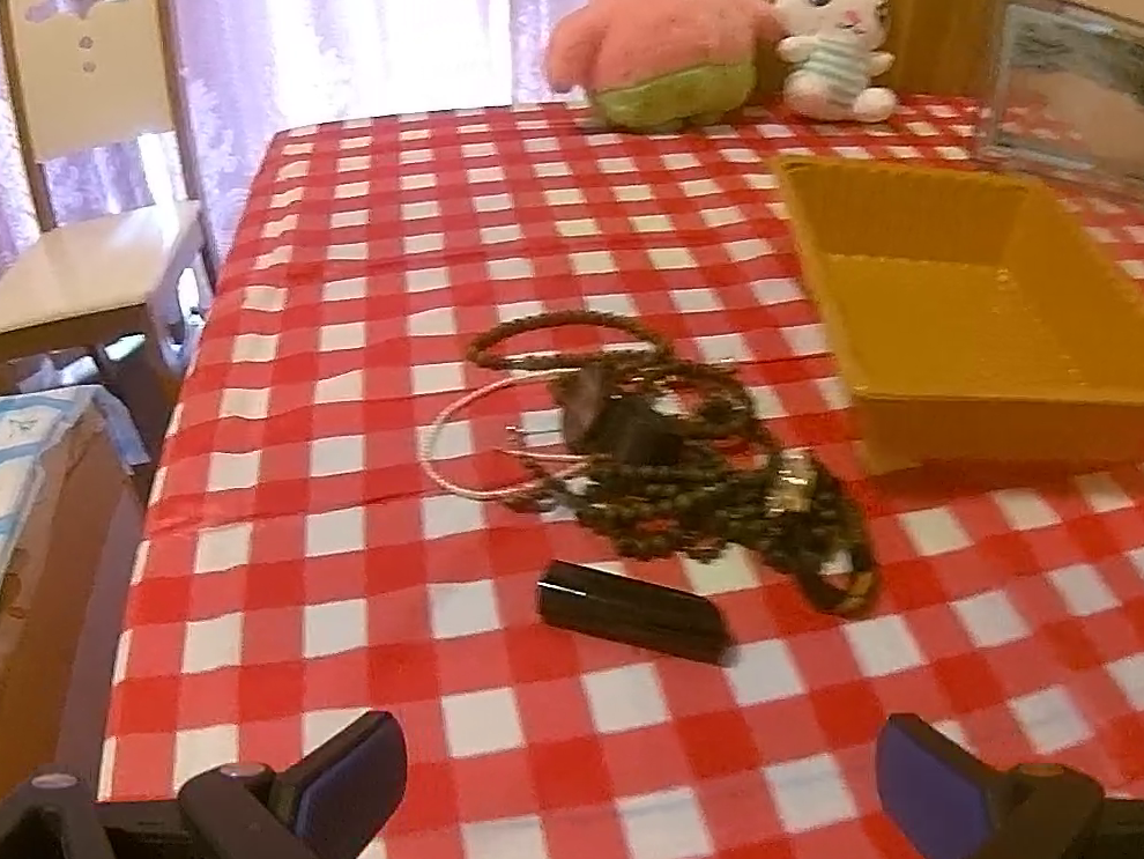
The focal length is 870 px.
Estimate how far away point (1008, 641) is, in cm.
34.5
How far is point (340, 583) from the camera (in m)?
0.355
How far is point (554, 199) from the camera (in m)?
0.625
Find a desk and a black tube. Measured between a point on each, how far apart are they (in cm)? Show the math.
Desk: pixel (1070, 593), depth ≈ 36.4 cm
Black tube: pixel (637, 613), depth ≈ 33.3 cm
Offset in the image plane ≈ 20.0 cm
Depth offset = 36.4 − 33.3 = 3.1 cm
Straight-line distance = √(offset in the image plane² + depth offset²) = √(20.0² + 3.1²) = 20.2 cm
